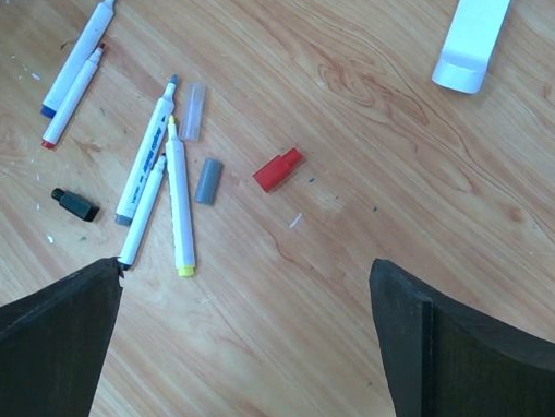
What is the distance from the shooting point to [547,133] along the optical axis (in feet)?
0.994

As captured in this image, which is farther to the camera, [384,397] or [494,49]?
[494,49]

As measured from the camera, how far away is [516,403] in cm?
6.6

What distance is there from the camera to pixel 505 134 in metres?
0.306

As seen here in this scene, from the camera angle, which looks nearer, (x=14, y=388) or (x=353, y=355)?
(x=14, y=388)

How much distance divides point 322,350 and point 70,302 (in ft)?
0.713

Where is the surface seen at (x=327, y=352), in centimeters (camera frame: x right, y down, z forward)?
(3.2, 9.2, 30.0)

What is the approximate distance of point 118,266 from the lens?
0.321 m

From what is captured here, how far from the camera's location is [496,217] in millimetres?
300

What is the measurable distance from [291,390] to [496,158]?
0.198 m

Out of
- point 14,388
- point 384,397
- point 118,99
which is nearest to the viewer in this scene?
point 14,388

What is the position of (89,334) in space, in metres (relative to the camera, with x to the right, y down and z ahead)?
(-0.050, 0.034, 0.123)

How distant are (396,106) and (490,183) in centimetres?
7.8

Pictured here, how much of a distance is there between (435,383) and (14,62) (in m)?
0.379

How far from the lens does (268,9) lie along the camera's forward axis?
0.335m

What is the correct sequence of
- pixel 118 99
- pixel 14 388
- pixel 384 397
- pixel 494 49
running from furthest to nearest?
pixel 118 99 → pixel 494 49 → pixel 384 397 → pixel 14 388

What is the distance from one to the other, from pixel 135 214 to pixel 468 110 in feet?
0.762

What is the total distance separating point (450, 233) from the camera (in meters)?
0.302

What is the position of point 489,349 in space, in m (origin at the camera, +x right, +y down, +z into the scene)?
(0.035, 0.023, 0.077)

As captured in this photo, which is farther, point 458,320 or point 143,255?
point 143,255

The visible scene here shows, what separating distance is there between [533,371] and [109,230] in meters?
0.305

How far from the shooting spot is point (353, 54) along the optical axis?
324 mm

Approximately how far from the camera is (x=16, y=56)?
0.354 m
